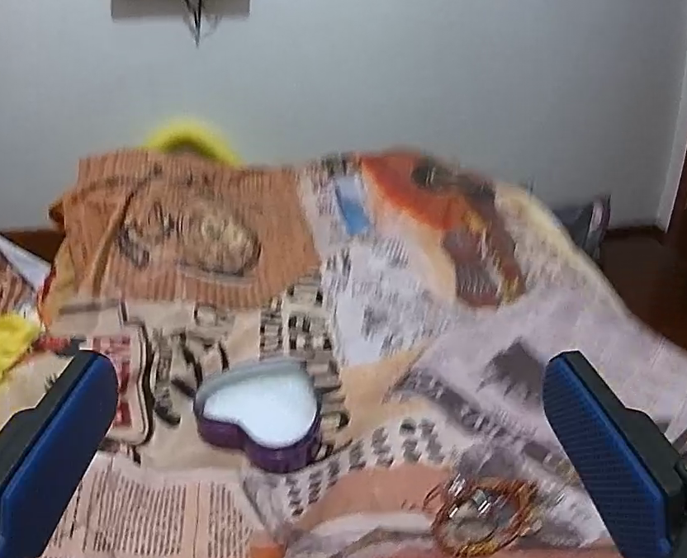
Q: For this image, determine the depth of the point at (161,464). Report lengths in centimetres. Return JSON.
A: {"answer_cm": 35.4}
Q: For this image, determine the depth of the printed bedspread at (196,514). Report lengths in centimetres. Return JSON.
A: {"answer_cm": 30.6}
Q: For this image, determine the depth of the purple heart-shaped tin at (260,417). Report lengths in centimetres. Return JSON.
A: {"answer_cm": 37.7}
Q: For this image, determine the depth of the point at (16,125). Report lengths in centimetres. Return JSON.
A: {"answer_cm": 128.3}
Q: For this image, determine the depth of the point at (193,337). Report lengths in centimetres. Return JSON.
A: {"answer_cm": 51.3}
Q: For this image, determine the depth of the point at (55,430). Report lengths in centimetres. Return JSON.
A: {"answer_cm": 8.2}
Q: Which one's nearer, the point at (445,49) or the point at (315,276)? Return JSON.
A: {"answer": "point at (315,276)"}
Q: How far from the camera would you say the point at (414,122) is? Report lengths in centimetres. Return JSON.
A: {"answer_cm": 159.7}
